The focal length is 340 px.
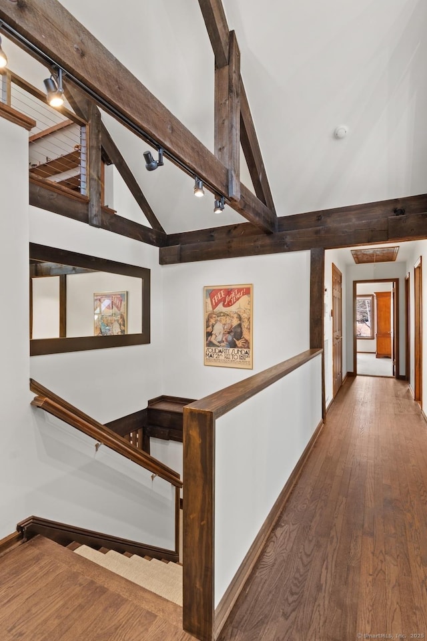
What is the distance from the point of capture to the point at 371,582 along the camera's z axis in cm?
167

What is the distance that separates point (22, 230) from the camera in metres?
2.28

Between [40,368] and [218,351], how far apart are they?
2307 mm

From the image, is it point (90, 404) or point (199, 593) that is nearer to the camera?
point (199, 593)

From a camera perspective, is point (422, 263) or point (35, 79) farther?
point (422, 263)

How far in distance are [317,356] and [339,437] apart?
2.90ft

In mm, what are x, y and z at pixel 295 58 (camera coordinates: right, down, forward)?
(714, -2286, 2938)

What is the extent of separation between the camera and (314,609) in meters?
1.51

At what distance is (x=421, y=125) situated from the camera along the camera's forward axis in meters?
3.12

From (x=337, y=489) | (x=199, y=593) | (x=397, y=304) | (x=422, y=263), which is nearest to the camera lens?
(x=199, y=593)

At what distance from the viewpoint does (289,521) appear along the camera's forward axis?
7.05 ft

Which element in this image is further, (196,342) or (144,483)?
(196,342)

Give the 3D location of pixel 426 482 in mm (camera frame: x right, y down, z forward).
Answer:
(1677, 1273, 2646)

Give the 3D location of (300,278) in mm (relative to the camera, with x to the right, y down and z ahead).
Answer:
(1093, -523, 4223)

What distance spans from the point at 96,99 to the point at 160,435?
4089 mm

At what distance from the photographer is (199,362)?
4.91m

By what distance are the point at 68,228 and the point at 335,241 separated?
3.01 metres

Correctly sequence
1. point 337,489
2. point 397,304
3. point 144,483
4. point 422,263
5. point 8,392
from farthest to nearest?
point 397,304 → point 422,263 → point 144,483 → point 337,489 → point 8,392

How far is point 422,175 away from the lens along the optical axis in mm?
3438

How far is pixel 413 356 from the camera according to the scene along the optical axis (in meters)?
5.60

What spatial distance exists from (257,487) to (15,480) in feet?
5.06

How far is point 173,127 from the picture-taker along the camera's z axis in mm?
2232

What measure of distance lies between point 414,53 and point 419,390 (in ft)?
13.4
